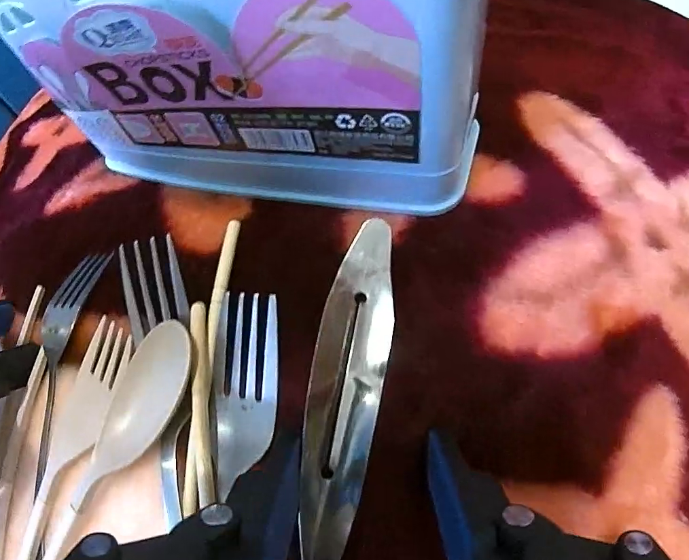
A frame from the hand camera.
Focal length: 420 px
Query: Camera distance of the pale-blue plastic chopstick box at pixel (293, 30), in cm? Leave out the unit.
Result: 9
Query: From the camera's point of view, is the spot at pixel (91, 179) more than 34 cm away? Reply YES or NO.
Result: NO
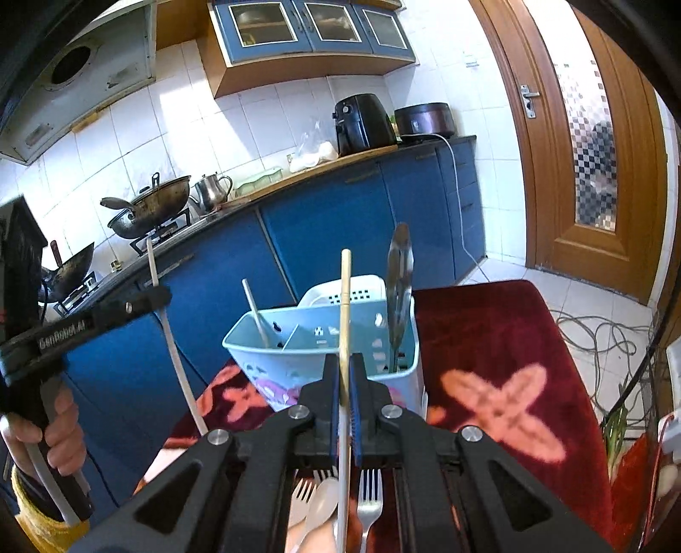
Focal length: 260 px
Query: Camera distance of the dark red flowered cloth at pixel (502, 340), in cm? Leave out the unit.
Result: 31
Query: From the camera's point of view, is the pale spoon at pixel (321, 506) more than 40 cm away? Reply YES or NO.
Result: NO
